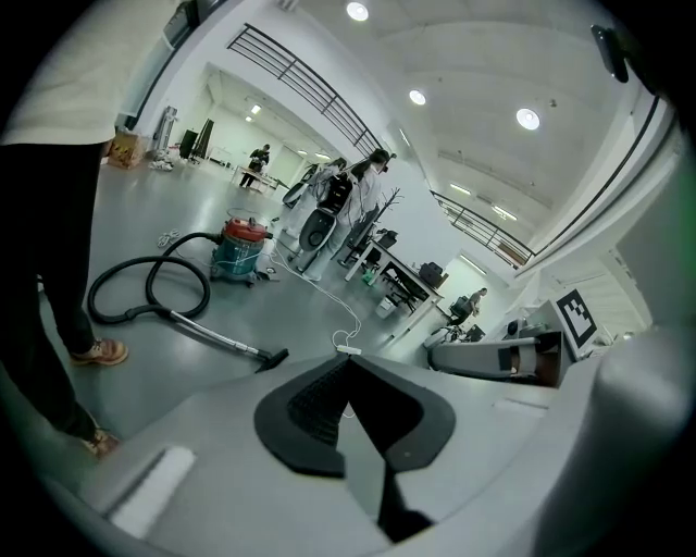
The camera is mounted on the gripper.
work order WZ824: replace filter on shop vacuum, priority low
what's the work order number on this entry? the work order number is WZ824.
What is the depth value of the nozzle seen at (273, 359)? Tell me briefly. About 0.77 m from the camera.
What's the depth of the wand seen at (211, 331) in this frame? Tell me briefly. Roughly 0.65 m.
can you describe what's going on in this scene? it's a fisheye view of a big, bright workshop-like room with white walls, a grey floor and round ceiling lights. a vacuum cleaner sits on the floor with its hose spread out, and someone in dark trousers stands close by on the left. more people are further back near tables and equipment.
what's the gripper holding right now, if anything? nothing, it looks empty
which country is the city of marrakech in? morocco
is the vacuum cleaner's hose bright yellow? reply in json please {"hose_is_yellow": false, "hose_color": "black"}
